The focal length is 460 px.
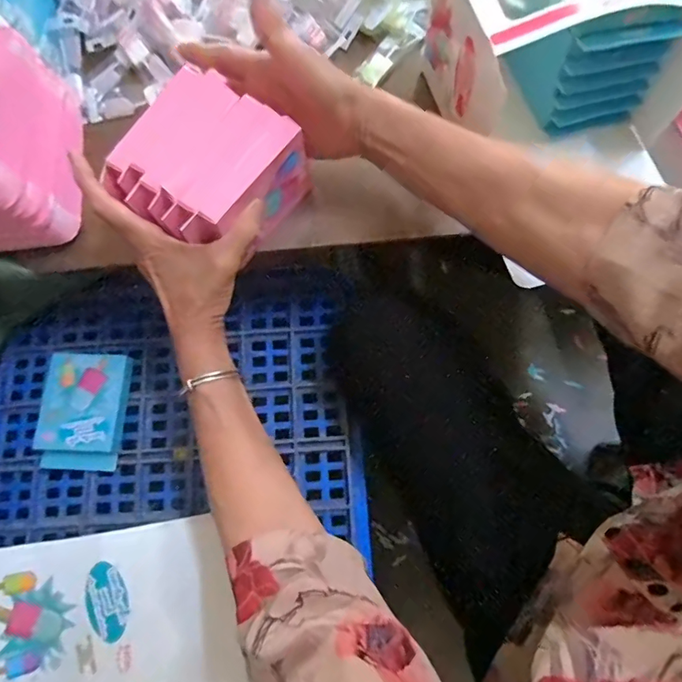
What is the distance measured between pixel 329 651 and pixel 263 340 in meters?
0.327

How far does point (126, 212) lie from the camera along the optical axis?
34.7 centimetres

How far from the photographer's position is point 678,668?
0.768 ft

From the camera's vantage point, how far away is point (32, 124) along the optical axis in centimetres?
38.3

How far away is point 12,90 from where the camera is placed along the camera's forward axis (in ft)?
1.200

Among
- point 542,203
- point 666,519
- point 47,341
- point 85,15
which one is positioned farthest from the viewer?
point 47,341

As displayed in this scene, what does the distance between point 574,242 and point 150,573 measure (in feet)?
1.399

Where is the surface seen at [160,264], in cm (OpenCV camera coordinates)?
(-14.1, -5.9, 35.9)

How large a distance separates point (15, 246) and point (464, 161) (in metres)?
0.386

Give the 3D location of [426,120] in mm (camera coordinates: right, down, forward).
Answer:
(62, -160, 334)

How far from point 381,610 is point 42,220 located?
1.294 feet

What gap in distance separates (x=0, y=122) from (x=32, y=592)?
0.387 m

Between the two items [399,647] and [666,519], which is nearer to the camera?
[399,647]

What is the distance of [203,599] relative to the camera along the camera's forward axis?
16.06 inches

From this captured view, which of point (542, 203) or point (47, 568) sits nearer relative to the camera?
point (542, 203)

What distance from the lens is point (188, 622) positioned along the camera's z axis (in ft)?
1.306

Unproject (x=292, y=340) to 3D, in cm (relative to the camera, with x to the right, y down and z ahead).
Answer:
(-5.5, 0.0, 52.0)

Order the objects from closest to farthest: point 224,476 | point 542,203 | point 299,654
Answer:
point 299,654 < point 542,203 < point 224,476

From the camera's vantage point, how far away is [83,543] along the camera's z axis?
409mm

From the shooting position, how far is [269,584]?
293mm

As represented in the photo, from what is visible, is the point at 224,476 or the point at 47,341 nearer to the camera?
the point at 224,476

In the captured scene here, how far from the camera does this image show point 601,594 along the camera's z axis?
1.127ft

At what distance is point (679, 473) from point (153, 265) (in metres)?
0.493
